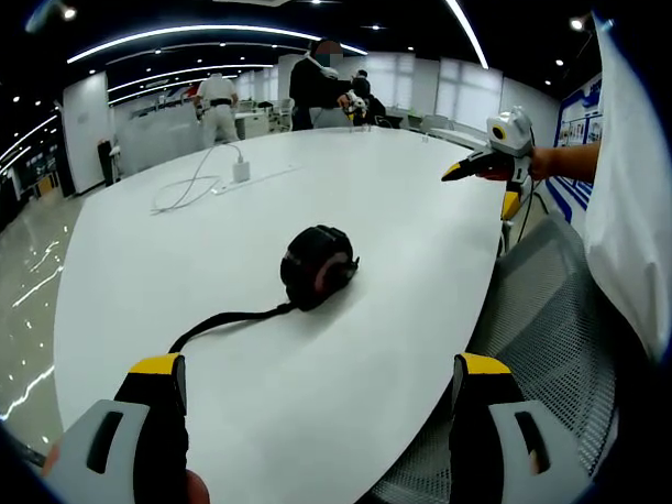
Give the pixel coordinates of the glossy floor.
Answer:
(21, 282)

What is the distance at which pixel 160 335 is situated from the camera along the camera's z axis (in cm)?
20.8

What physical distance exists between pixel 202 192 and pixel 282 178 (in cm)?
21.6

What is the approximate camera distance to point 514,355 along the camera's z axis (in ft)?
0.645

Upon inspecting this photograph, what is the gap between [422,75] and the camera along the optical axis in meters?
4.142

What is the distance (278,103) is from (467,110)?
14.997 feet

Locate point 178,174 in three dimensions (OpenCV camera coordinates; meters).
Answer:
(-0.541, -0.269, 0.639)

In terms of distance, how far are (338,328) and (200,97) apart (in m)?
3.130

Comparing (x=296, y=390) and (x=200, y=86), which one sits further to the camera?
(x=200, y=86)

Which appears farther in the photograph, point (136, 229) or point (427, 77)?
point (427, 77)

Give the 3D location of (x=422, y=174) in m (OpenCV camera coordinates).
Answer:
(0.302, -0.267, 0.736)

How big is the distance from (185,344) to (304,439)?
0.161 meters

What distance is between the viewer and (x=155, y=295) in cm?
25.3

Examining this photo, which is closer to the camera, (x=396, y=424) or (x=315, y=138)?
(x=396, y=424)

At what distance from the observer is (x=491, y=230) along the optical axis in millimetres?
462

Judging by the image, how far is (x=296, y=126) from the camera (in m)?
1.456

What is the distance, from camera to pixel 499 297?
30.9cm

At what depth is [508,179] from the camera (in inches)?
12.82
